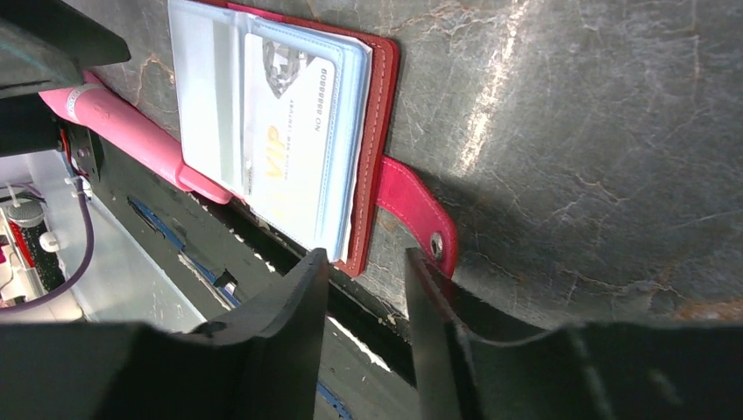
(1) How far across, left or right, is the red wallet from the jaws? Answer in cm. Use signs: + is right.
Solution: +1.0
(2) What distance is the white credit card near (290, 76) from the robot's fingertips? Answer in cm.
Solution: 8.0
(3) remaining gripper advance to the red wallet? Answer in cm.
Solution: 2.1
